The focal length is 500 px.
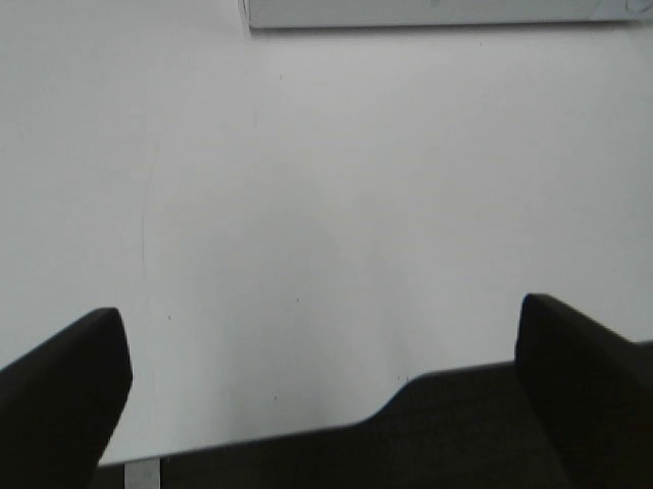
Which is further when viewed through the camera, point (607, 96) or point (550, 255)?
point (607, 96)

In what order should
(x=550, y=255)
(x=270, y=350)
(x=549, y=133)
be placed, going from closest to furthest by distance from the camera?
(x=270, y=350) < (x=550, y=255) < (x=549, y=133)

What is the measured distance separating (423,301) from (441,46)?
24.9cm

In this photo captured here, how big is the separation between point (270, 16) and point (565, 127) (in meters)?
0.267

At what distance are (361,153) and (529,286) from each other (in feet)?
0.525

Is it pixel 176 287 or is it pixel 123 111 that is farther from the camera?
pixel 123 111

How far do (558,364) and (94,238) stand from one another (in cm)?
32.9

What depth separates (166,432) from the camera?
0.294 meters

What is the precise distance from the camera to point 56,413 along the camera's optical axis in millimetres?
92

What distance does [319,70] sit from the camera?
44.4 centimetres

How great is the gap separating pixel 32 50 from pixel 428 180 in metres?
0.354

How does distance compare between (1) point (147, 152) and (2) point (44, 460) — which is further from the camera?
(1) point (147, 152)

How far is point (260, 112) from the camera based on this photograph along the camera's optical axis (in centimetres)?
41.9

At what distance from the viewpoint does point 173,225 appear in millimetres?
365

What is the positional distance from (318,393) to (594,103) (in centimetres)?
34.4

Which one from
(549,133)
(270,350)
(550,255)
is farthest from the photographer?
(549,133)

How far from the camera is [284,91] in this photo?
16.99 inches

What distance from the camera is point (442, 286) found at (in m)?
0.354

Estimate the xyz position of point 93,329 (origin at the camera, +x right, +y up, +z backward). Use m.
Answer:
(-0.048, -0.022, -0.105)

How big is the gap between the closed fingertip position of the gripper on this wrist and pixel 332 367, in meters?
0.213

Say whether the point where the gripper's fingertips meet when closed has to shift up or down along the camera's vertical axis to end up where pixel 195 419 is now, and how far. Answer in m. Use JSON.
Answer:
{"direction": "down", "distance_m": 0.085}

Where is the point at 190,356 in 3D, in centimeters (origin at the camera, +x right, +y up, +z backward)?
(-8.6, -8.5, -32.2)

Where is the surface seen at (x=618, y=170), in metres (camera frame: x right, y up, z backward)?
(0.237, 0.042, -0.410)

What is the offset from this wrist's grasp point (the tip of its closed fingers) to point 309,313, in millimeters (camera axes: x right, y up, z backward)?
(-10, -30, -219)

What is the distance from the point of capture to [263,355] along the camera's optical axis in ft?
1.067

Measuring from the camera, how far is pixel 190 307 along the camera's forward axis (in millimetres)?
337

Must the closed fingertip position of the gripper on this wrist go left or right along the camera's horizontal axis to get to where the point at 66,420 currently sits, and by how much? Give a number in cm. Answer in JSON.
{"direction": "left", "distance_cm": 4.8}
